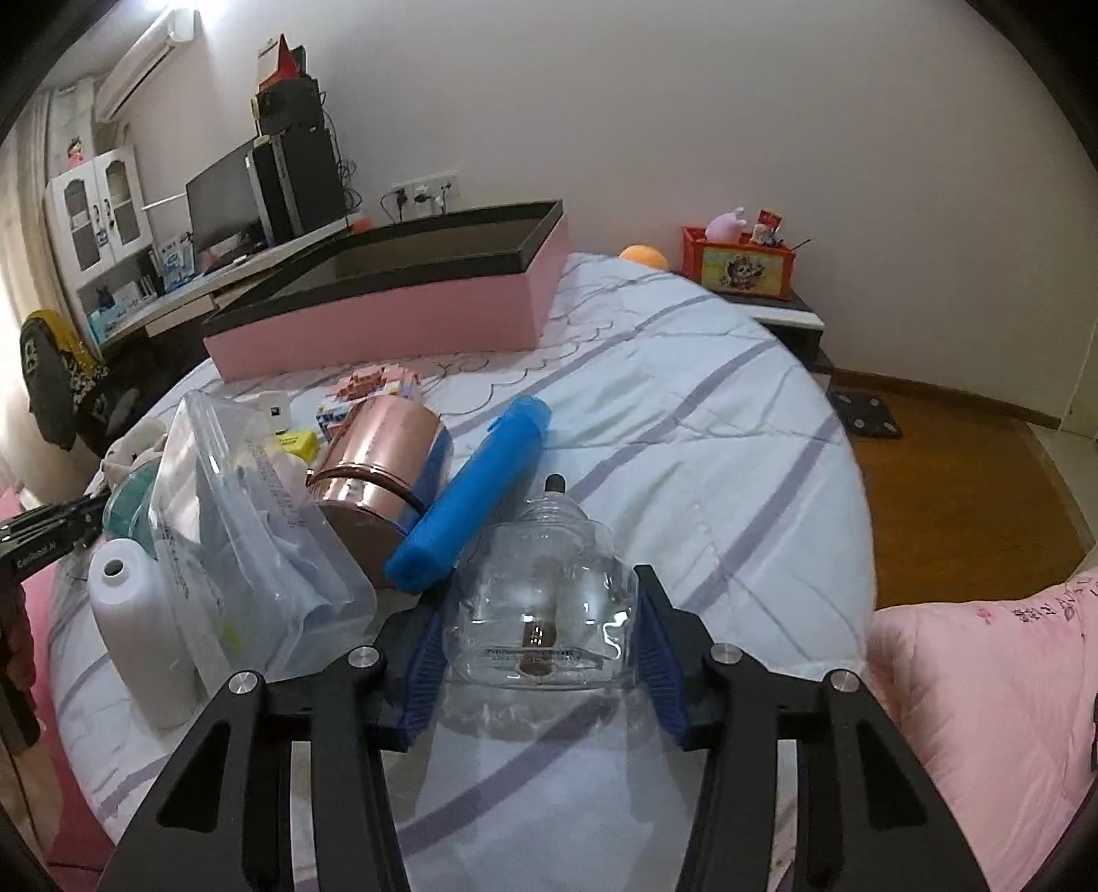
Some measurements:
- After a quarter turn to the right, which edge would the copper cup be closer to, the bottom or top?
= top
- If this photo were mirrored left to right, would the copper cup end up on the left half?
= no
